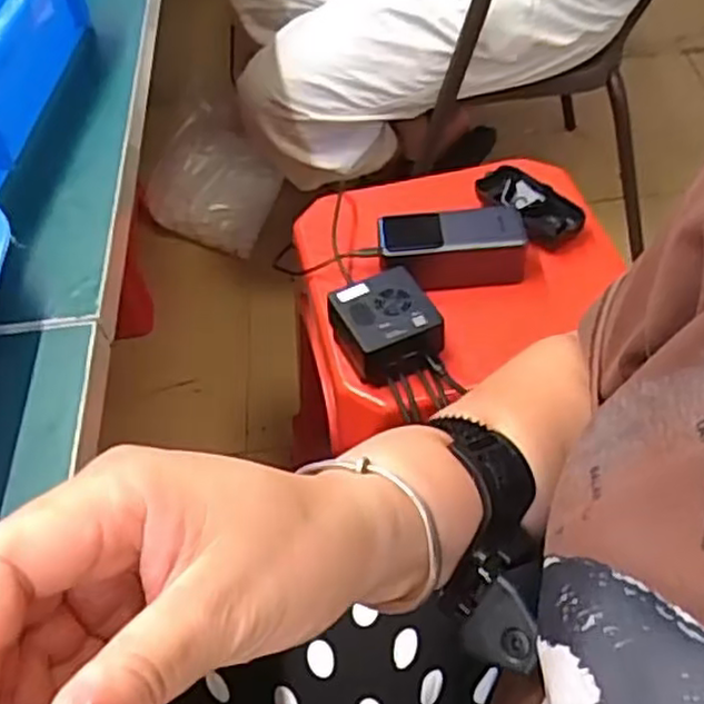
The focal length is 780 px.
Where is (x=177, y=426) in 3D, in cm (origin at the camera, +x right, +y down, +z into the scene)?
(-27.9, 12.3, 125.4)

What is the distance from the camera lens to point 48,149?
44.6cm

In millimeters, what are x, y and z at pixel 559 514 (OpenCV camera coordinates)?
(67, 53, 249)

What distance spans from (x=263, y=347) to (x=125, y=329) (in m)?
0.24

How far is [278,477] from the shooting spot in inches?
9.38

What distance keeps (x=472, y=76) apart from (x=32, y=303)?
31.59 inches

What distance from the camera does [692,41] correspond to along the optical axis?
187.4cm

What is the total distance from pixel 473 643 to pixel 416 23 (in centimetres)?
88.9

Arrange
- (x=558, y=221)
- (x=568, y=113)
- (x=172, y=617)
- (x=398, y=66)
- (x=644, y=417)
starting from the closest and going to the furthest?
(x=172, y=617) < (x=644, y=417) < (x=558, y=221) < (x=398, y=66) < (x=568, y=113)

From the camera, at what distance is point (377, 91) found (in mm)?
1031

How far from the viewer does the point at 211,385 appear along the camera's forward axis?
1295mm

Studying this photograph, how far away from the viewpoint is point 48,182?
0.43 m

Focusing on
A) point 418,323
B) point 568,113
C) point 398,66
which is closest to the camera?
point 418,323

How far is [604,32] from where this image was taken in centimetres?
104.8

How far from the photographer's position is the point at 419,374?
0.66 metres

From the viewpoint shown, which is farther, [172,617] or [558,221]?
[558,221]

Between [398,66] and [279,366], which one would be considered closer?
[398,66]

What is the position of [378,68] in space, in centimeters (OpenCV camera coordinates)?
(3.4, -35.5, 102.0)

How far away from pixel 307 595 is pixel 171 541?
0.04 m

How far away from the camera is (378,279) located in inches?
26.03

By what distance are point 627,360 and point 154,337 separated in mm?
1133

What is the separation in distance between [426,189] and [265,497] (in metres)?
0.65

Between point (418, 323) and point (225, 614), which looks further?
point (418, 323)
